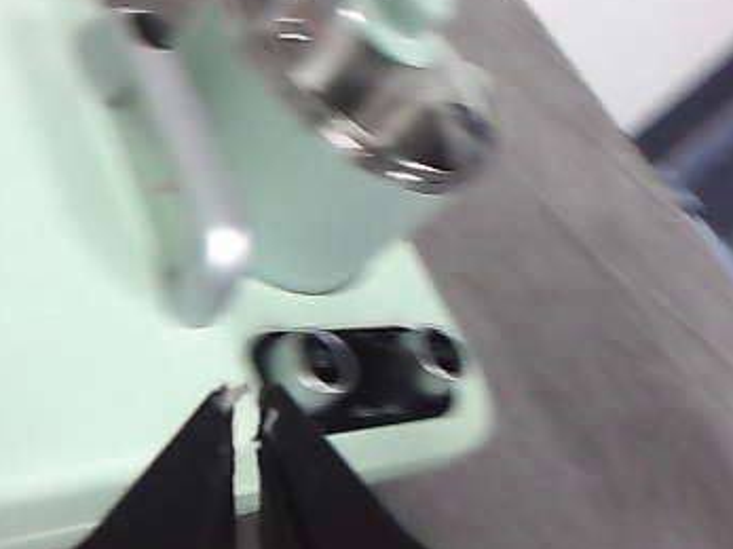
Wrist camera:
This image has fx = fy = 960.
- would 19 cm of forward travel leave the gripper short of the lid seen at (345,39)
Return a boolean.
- True
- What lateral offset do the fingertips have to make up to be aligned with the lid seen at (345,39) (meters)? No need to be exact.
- Right: 0.04 m
